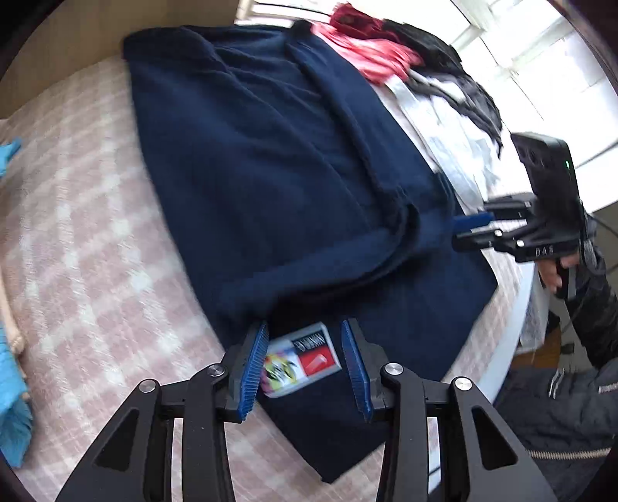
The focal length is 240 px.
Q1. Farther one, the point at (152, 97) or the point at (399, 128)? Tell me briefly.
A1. The point at (399, 128) sits farther back.

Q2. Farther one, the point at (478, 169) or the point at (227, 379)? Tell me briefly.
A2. The point at (478, 169) sits farther back.

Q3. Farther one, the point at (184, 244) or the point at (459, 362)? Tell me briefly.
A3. The point at (459, 362) sits farther back.

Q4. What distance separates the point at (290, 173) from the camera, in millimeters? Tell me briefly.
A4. I'd estimate 153 mm.

